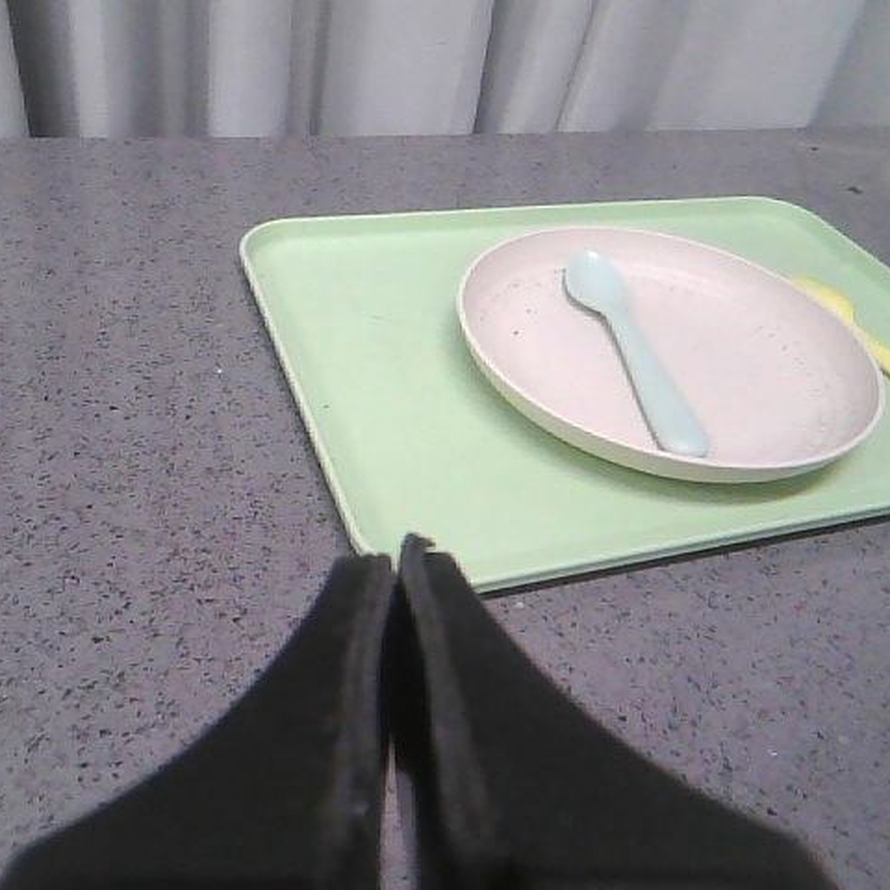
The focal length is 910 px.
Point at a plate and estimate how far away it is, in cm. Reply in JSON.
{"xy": [781, 381], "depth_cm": 44.7}
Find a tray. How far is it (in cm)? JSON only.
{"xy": [425, 453], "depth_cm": 38.5}
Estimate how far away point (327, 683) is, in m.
0.08
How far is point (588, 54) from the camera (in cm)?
66.6
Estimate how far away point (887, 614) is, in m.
0.35
